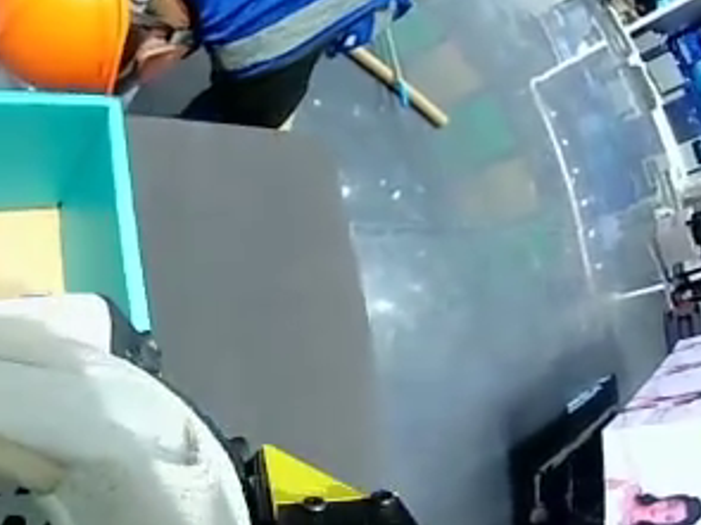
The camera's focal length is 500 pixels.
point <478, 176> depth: 92.2 inches.
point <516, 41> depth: 135.0 inches.
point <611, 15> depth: 223.3 inches.
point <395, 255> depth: 69.8 inches.
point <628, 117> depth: 208.4 inches.
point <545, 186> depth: 114.3 inches.
